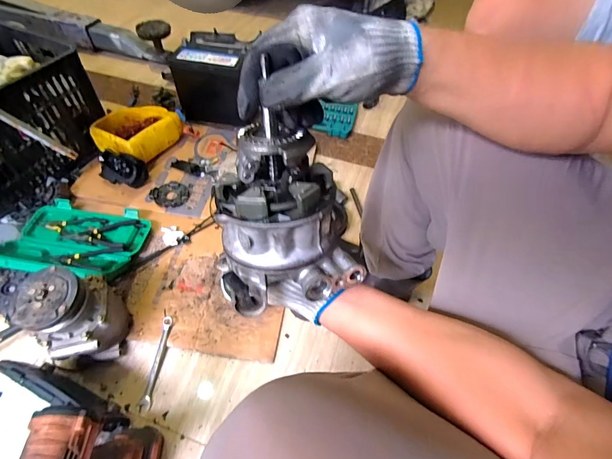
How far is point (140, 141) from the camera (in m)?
0.946
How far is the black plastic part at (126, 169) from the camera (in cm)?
90.8
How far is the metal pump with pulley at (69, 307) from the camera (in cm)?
62.5
